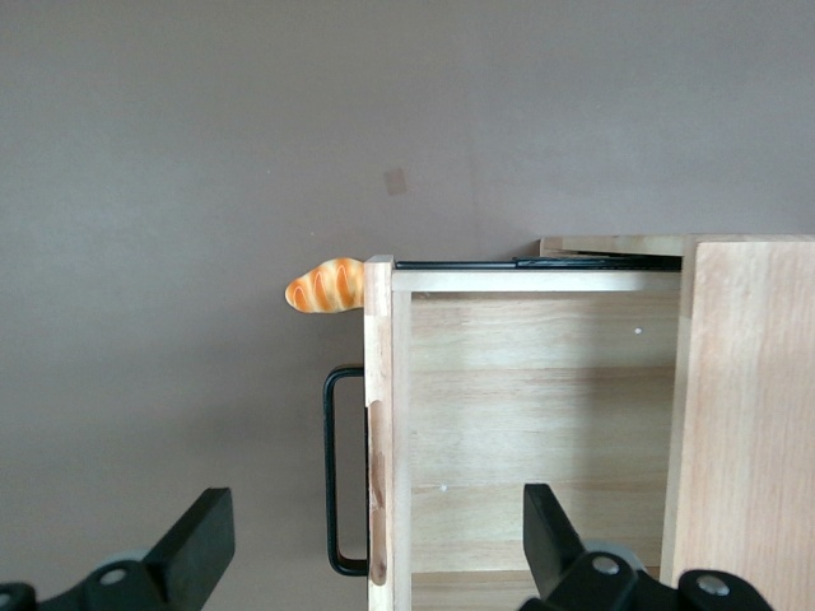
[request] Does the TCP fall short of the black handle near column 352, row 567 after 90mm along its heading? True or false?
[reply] True.
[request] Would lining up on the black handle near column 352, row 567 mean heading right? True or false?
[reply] False.
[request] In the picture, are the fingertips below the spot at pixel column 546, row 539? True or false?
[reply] False.
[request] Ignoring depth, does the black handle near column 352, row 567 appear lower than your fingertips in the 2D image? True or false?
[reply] True.
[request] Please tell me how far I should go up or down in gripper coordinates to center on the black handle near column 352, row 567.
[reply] Down 180mm.
